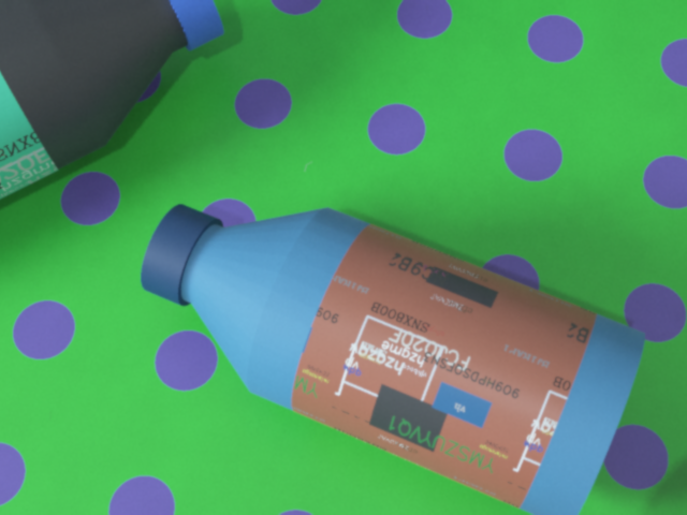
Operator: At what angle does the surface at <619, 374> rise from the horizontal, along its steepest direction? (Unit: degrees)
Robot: 13°
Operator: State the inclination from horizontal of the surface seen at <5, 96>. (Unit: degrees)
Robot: 37°
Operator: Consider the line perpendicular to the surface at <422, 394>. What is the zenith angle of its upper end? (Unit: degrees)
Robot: 35°
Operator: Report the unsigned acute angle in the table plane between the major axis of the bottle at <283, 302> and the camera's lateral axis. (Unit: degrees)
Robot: 24°
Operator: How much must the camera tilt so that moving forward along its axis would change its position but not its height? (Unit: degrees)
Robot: 68°
